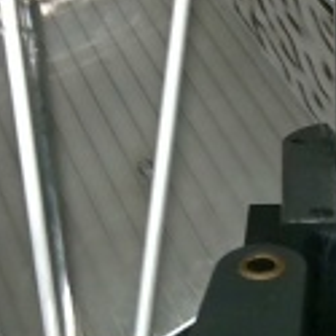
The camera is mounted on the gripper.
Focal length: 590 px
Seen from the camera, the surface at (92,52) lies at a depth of 288 mm.
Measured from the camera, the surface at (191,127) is 260 mm away.
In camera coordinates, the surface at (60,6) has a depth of 305 mm.
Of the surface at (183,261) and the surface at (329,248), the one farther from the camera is the surface at (183,261).
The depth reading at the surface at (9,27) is 292 mm.
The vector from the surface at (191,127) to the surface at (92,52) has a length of 66 mm.
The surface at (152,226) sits 236 mm from the camera.
